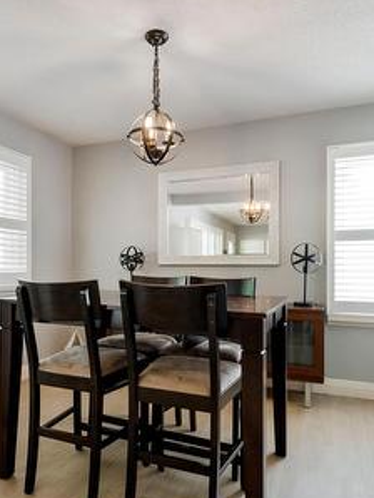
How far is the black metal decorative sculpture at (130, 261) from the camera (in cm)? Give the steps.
Edge pixels: (141, 248), (122, 268)
True span ≈ 29.9 cm
Span in the image = √((141 - 122)² + (268 - 248)²) = 28 px
Focal length ≈ 400 px
Depth = focal length × true span / span in the image = 400 × 29.9 / 28 = 427.1 cm
